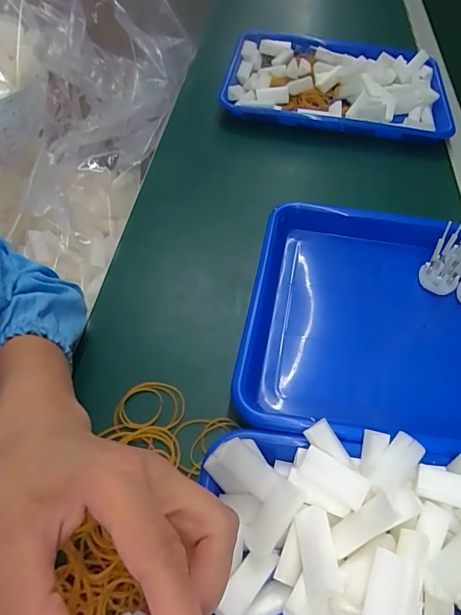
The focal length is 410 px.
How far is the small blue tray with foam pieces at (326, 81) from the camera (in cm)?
61.5
